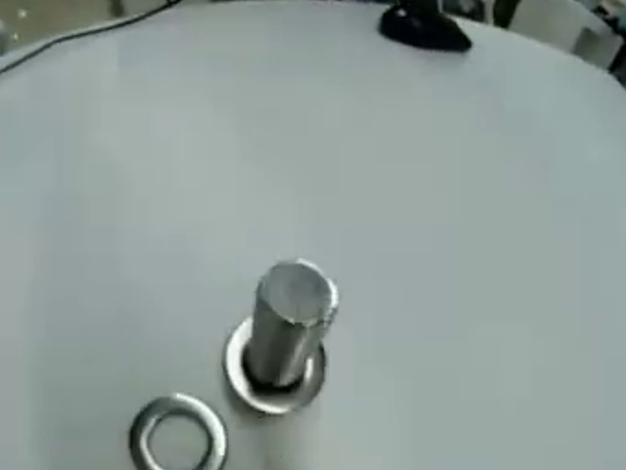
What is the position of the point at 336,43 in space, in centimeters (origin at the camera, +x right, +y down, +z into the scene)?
(2.8, -16.8, 31.5)

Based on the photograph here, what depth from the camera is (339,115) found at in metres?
0.244

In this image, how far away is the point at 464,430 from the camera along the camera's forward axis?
0.457 feet

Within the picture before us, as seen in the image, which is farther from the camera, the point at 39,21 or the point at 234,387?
the point at 39,21

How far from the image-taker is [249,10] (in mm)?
339

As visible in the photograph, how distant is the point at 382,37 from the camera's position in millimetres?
345

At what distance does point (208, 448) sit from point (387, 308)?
0.093 m

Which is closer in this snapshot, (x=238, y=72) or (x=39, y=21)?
(x=238, y=72)

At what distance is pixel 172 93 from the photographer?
9.20 inches

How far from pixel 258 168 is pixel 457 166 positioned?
0.127 metres

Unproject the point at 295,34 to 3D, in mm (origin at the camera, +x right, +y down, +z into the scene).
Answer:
(-5, -178, 314)

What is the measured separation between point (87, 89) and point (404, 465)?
0.289 m

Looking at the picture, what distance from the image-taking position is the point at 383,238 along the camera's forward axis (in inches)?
7.41

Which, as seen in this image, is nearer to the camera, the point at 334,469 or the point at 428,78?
the point at 334,469

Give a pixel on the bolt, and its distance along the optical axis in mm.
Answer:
(289, 317), 81 mm

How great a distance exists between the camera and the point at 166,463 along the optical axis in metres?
0.110

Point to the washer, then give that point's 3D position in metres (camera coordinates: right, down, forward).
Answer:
(179,443), at (-0.045, 0.072, 0.116)

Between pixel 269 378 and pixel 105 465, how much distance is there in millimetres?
68

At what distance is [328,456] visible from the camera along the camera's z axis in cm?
12.4
